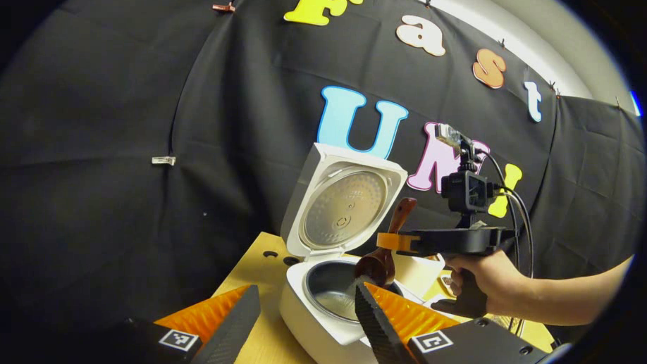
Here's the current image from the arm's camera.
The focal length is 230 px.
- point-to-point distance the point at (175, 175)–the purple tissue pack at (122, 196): no purple tissue pack in view
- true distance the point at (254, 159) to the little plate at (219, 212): not in view
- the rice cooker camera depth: 28cm
